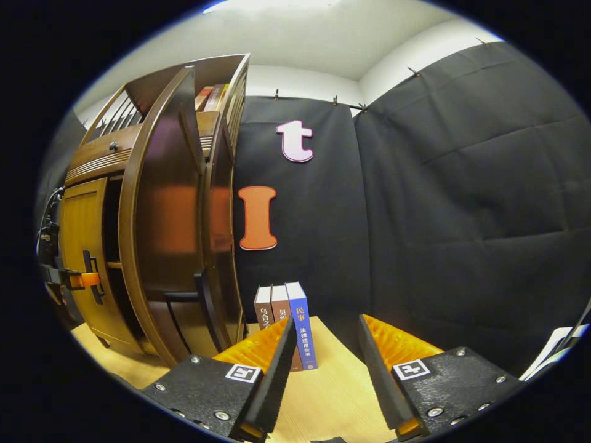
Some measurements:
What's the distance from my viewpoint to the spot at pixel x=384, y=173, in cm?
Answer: 87.3 cm.
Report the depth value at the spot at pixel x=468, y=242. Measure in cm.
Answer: 45.0 cm.
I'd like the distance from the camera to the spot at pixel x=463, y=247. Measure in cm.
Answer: 46.6 cm.
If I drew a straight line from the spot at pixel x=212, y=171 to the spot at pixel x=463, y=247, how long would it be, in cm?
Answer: 76.1 cm.
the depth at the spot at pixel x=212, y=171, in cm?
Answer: 37.8 cm.
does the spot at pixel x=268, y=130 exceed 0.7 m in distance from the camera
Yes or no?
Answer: Yes.
